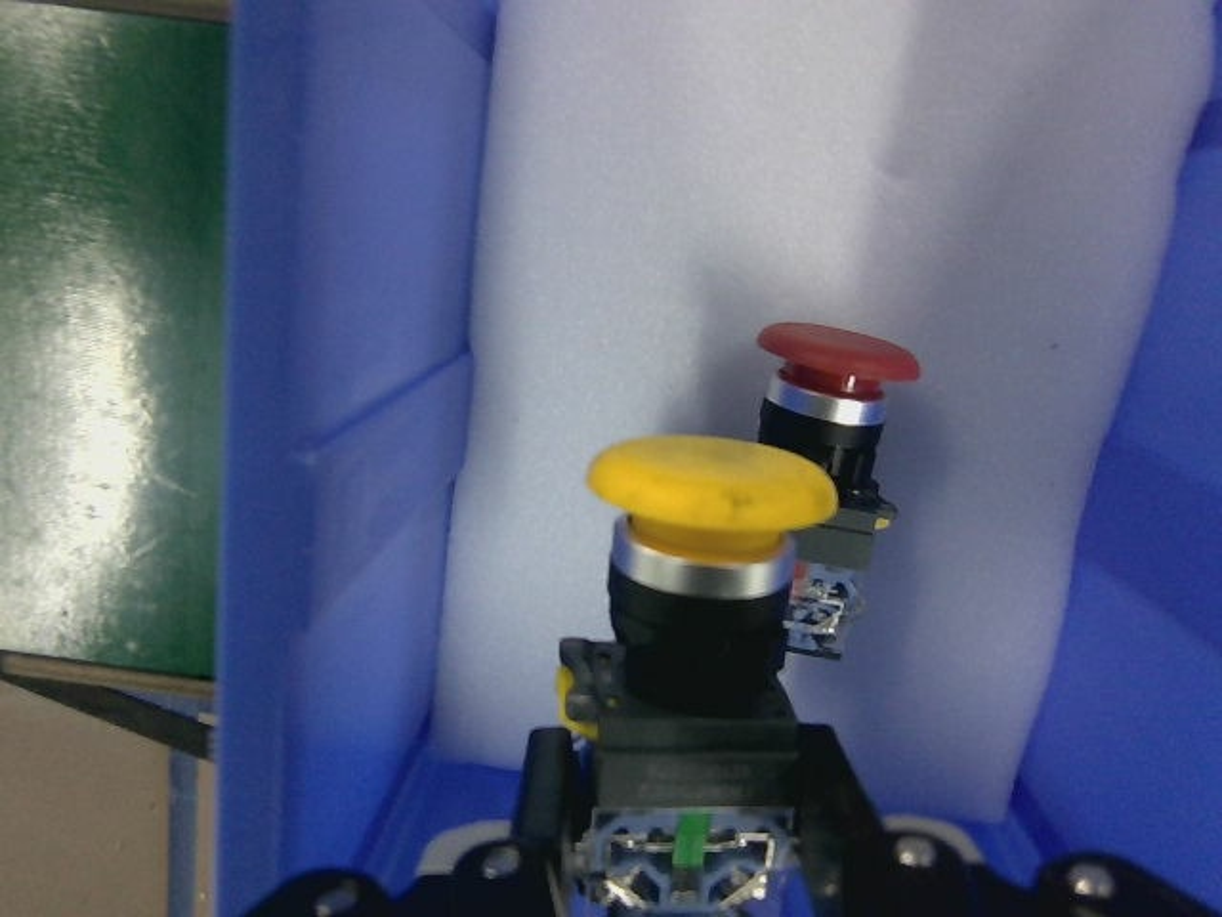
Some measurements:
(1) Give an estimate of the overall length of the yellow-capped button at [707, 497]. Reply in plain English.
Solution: Roughly 4.1 centimetres at its longest.
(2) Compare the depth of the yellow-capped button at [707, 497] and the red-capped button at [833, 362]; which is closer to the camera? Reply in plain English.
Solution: Going with the yellow-capped button.
